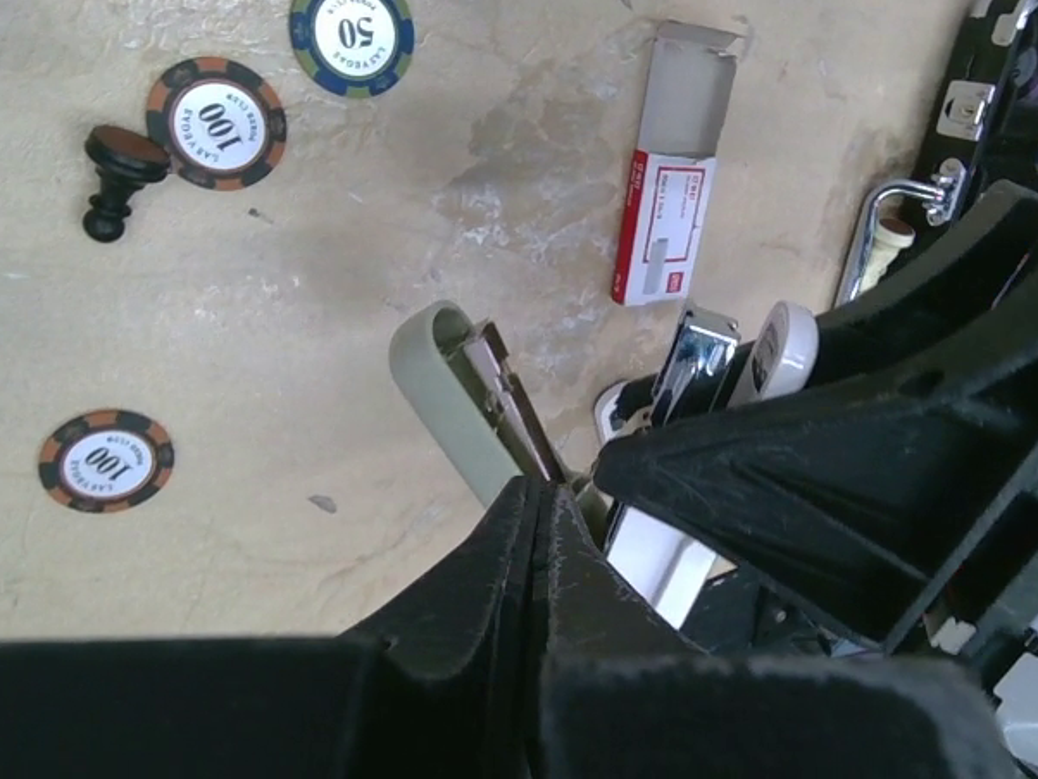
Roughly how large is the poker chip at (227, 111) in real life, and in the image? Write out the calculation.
Real size ≈ 3.8 cm
Edges: (175, 164), (261, 77)
Size in pixels = sqrt((261 - 175)^2 + (164 - 77)^2) = 122 px
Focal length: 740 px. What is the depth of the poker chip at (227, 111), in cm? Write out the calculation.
Distance = focal length * real size / size in pixels = 740 * 3.8 / 122 = 23.0 cm
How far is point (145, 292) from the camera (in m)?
0.238
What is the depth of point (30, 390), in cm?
23.3
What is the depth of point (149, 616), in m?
0.289
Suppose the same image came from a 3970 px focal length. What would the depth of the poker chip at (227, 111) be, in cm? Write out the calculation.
Distance = focal length * real size / size in pixels = 3970 * 3.8 / 122 = 123.7 cm
